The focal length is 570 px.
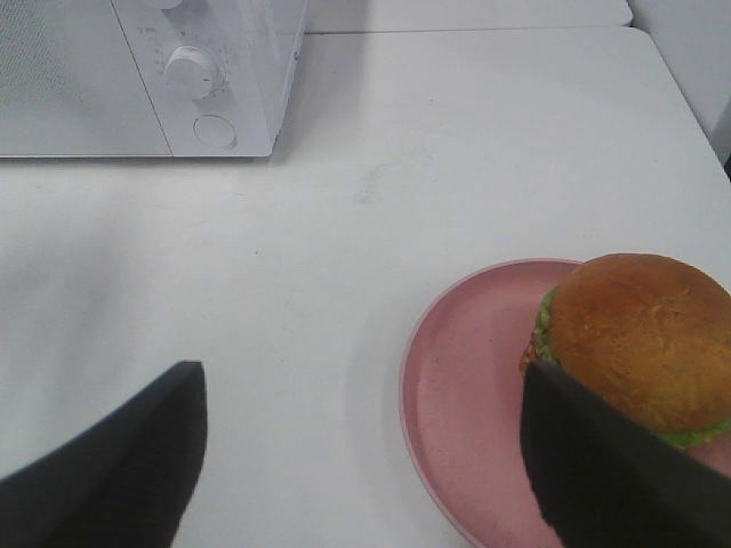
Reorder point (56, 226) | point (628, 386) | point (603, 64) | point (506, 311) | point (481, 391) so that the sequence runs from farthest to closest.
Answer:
point (603, 64) → point (56, 226) → point (506, 311) → point (481, 391) → point (628, 386)

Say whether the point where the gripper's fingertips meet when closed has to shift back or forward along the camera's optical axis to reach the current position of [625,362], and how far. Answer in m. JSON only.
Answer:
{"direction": "forward", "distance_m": 0.169}

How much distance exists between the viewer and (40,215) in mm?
506

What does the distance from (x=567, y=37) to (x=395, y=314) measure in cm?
43.2

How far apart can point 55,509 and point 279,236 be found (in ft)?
1.355

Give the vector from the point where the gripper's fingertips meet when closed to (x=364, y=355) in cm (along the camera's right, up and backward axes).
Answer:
(-0.1, -4.0, -27.5)

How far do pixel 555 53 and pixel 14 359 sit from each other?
1.946 feet

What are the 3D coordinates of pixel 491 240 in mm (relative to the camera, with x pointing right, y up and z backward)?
(101, 10, -460)

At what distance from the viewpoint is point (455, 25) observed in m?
0.686

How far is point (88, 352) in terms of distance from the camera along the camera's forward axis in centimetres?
41.0

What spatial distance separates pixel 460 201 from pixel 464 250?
0.056m

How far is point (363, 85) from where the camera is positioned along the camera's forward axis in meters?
0.615

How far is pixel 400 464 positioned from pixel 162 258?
0.830 ft

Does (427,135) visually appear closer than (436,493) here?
No

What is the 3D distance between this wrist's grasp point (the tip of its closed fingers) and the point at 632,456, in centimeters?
5.3

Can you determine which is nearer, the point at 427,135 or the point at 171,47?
the point at 171,47

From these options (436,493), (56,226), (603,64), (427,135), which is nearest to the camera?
(436,493)

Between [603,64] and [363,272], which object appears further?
[603,64]

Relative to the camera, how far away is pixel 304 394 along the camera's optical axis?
378 mm

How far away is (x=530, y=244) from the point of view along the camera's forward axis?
454 millimetres

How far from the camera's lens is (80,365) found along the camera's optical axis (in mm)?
402

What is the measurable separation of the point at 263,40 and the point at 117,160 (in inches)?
7.56

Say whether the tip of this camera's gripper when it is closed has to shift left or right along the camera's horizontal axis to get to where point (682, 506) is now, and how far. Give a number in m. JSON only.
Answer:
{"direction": "right", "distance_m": 0.038}

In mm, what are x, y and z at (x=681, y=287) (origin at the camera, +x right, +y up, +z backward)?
(162, -18, -296)

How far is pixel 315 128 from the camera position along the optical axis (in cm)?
57.0

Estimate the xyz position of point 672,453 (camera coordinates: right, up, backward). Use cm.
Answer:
(4.5, -3.0, -8.5)

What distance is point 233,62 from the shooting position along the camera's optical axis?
0.448m
